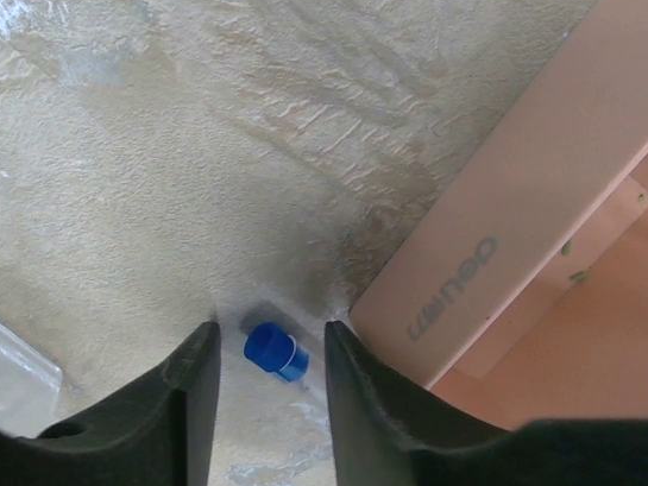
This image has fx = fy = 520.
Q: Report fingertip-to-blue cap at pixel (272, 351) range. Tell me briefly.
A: 0.6 cm away.
